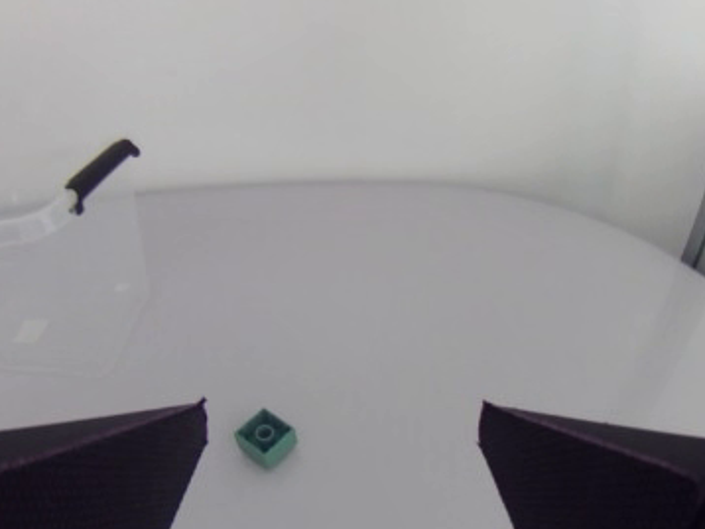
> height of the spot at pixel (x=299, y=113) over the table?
114 mm
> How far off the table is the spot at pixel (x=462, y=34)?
240 mm
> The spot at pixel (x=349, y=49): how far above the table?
211 mm
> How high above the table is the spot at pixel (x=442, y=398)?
0 mm
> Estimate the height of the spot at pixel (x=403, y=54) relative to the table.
204 mm
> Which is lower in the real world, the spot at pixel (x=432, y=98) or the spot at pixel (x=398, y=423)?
The spot at pixel (x=398, y=423)
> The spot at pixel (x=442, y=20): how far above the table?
260 mm
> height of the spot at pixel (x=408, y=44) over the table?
220 mm
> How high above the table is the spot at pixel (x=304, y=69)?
183 mm
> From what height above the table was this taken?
283 mm
